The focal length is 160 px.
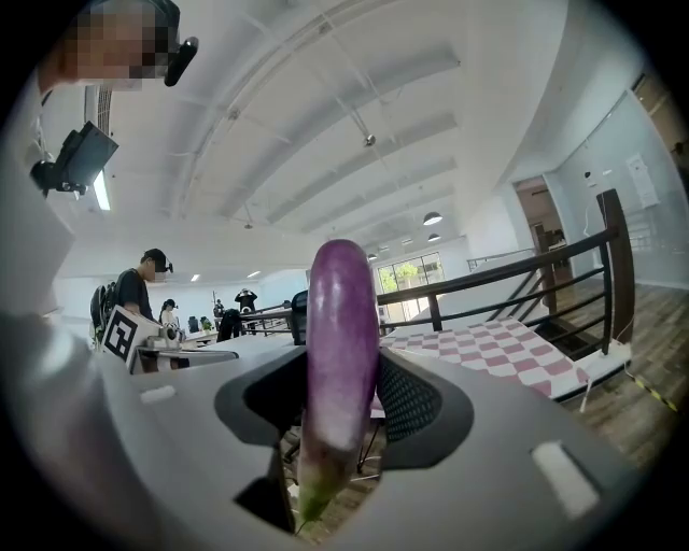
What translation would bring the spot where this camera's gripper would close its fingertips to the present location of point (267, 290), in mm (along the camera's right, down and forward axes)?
(-2857, 634, 5638)

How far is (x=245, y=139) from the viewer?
79.61 inches

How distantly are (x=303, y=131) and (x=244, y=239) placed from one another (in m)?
3.83

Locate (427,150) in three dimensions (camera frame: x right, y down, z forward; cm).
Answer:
(194.7, -283.4, 303.4)

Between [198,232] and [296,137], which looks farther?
[198,232]

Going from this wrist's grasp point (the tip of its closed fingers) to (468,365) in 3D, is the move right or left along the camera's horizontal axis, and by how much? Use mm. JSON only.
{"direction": "right", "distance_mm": 485}

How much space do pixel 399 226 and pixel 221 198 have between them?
591.8 cm

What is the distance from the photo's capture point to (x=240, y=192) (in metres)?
3.19

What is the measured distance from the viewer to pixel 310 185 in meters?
3.80

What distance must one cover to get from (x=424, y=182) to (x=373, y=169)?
1697mm

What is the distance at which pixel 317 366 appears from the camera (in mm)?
85

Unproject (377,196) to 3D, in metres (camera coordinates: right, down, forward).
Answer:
(0.980, -2.236, 4.541)

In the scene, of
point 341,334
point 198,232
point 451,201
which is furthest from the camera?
point 451,201

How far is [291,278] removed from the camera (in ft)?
19.63

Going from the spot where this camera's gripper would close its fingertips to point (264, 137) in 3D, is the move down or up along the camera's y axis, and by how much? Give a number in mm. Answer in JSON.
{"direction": "up", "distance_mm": 2323}

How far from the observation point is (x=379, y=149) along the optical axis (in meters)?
3.03

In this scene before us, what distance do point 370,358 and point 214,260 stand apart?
572.2 cm

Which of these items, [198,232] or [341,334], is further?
[198,232]

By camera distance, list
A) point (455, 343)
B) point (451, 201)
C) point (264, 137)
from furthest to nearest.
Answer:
point (451, 201)
point (264, 137)
point (455, 343)

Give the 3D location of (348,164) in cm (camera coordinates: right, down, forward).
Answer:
(9.3, -249.2, 337.9)

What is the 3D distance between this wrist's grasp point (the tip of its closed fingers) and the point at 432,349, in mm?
836

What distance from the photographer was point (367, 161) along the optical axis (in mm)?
3224

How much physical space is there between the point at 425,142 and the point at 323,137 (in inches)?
87.39

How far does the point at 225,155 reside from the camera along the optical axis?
6.997 feet

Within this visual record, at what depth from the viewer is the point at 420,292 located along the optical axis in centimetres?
103.8

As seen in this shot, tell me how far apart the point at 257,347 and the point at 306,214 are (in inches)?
172.02
